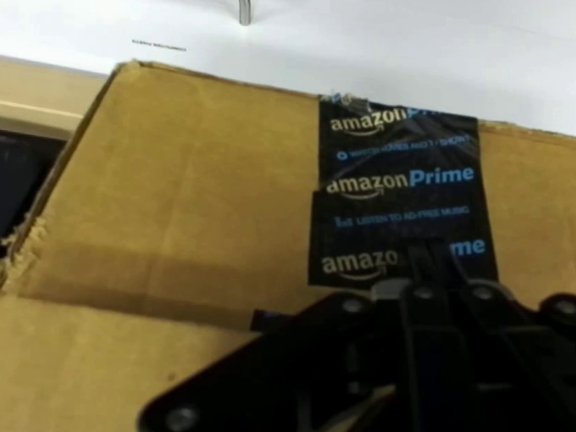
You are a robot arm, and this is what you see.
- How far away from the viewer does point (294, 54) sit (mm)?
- 368 millimetres.
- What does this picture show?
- It shows a black gripper over a brown cardboard box sealed with Amazon Prime tape.
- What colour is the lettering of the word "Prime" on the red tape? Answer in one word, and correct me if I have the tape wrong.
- Black
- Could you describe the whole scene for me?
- A worn brown cardboard box sits on a white surface, with dark Amazon Prime tape stuck across its top. A black mechanical gripper with visible screws reaches in from the bottom of the view, in front of the box.
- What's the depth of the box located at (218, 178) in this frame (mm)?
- 184 millimetres.
